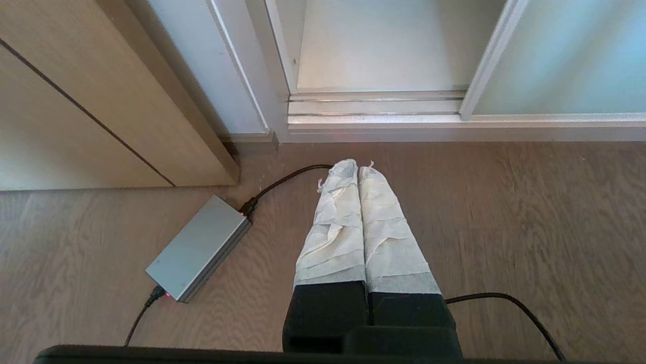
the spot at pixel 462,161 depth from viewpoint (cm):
78.0
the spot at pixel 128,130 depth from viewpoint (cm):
55.9
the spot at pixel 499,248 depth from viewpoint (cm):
68.9
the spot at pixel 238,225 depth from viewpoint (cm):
69.0
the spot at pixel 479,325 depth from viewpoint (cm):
63.0
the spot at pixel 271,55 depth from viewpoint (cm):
64.2
